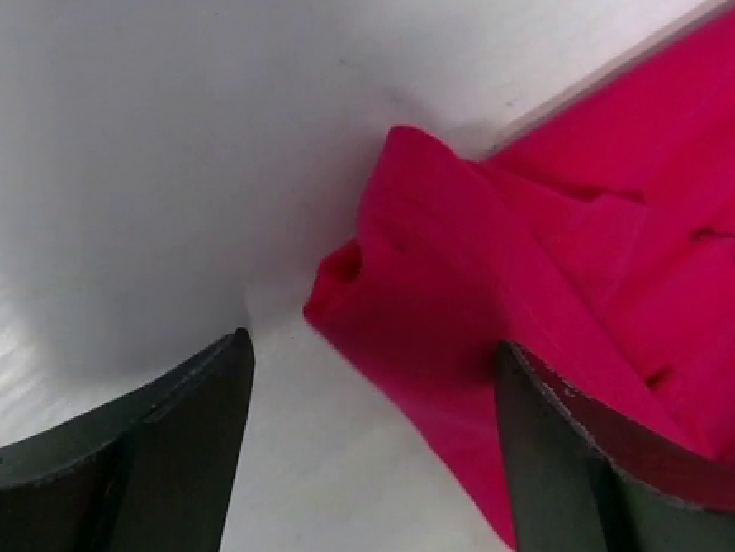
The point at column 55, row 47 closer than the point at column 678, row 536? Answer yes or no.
No.
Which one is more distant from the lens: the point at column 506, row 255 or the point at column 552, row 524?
The point at column 506, row 255.
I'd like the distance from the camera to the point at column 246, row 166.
0.135m.
